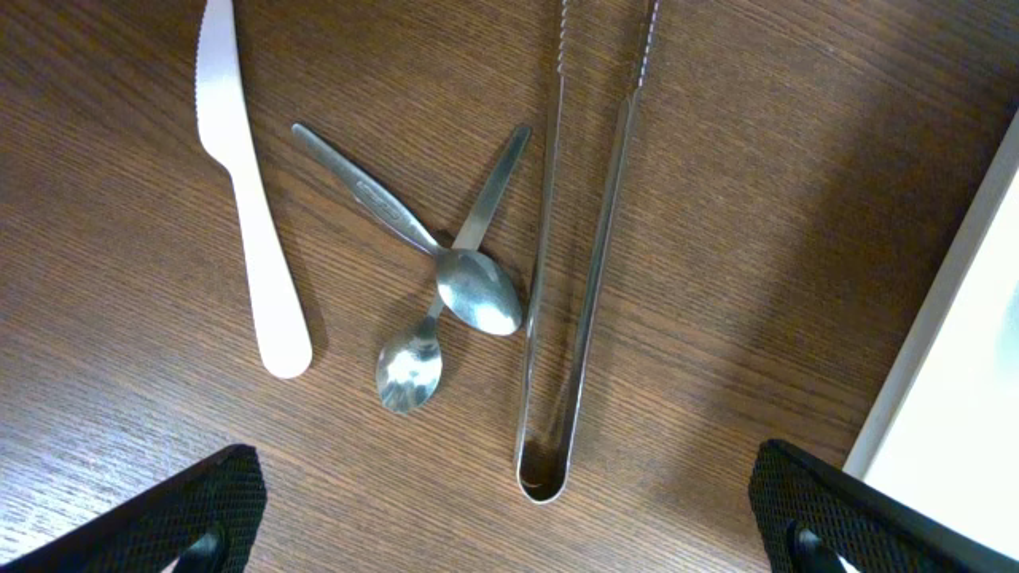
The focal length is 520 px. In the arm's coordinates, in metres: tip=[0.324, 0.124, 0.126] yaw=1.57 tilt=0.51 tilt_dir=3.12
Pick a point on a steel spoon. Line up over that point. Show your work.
Steel spoon: at (475, 285)
Where the gripper would land: (504, 380)
Gap right in the image ≈ -0.013 m
Gap up in the image ≈ 0.041 m
Image right, in the arm's axes = (cos(yaw), sin(yaw)) = (cos(1.57), sin(1.57)) = (0.001, 1.000)
Image up, in the arm's axes = (-sin(yaw), cos(yaw)) = (-1.000, 0.001)
Move = gap right * image right + gap up * image up = -0.013 * (0.001, 1.000) + 0.041 * (-1.000, 0.001) = (-0.041, -0.013) m
Goal = tip + move = (0.324, 0.124) + (-0.041, -0.013) = (0.283, 0.111) m
Length of the move = sqrt((-0.041)^2 + (-0.013)^2) = 0.043 m
Lined up already (within 0.02 m)? 0.043 >= 0.02, so no
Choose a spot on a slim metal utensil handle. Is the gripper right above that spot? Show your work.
Slim metal utensil handle: at (543, 492)
Where the gripper would land: (504, 380)
Gap right in the image ≈ 0.018 m
Gap up in the image ≈ -0.050 m
Image right, in the arm's axes = (cos(yaw), sin(yaw)) = (cos(1.57), sin(1.57)) = (0.001, 1.000)
Image up, in the arm's axes = (-sin(yaw), cos(yaw)) = (-1.000, 0.001)
Move = gap right * image right + gap up * image up = 0.018 * (0.001, 1.000) + (-0.050) * (-1.000, 0.001) = (0.050, 0.018) m
Goal = tip + move = (0.324, 0.124) + (0.050, 0.018) = (0.374, 0.142) m
Length of the move = sqrt(0.050^2 + 0.018^2) = 0.053 m
Lined up (within 0.02 m)? 0.053 >= 0.02, so no
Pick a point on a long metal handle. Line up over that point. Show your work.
Long metal handle: at (373, 196)
Where the gripper would land: (504, 380)
Gap right in the image ≈ -0.059 m
Gap up in the image ≈ 0.080 m
Image right, in the arm's axes = (cos(yaw), sin(yaw)) = (cos(1.57), sin(1.57)) = (0.001, 1.000)
Image up, in the arm's axes = (-sin(yaw), cos(yaw)) = (-1.000, 0.001)
Move = gap right * image right + gap up * image up = -0.059 * (0.001, 1.000) + 0.080 * (-1.000, 0.001) = (-0.080, -0.059) m
Goal = tip + move = (0.324, 0.124) + (-0.080, -0.059) = (0.244, 0.065) m
Length of the move = sqrt((-0.080)^2 + (-0.059)^2) = 0.099 m
Lined up already (within 0.02 m)? 0.099 >= 0.02, so no
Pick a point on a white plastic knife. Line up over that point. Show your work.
White plastic knife: at (225, 132)
Where the gripper would land: (504, 380)
Gap right in the image ≈ -0.124 m
Gap up in the image ≈ 0.107 m
Image right, in the arm's axes = (cos(yaw), sin(yaw)) = (cos(1.57), sin(1.57)) = (0.001, 1.000)
Image up, in the arm's axes = (-sin(yaw), cos(yaw)) = (-1.000, 0.001)
Move = gap right * image right + gap up * image up = -0.124 * (0.001, 1.000) + 0.107 * (-1.000, 0.001) = (-0.107, -0.124) m
Goal = tip + move = (0.324, 0.124) + (-0.107, -0.124) = (0.217, 0.000) m
Length of the move = sqrt((-0.107)^2 + (-0.124)^2) = 0.164 m
Lined up already (within 0.02 m)? 0.164 >= 0.02, so no
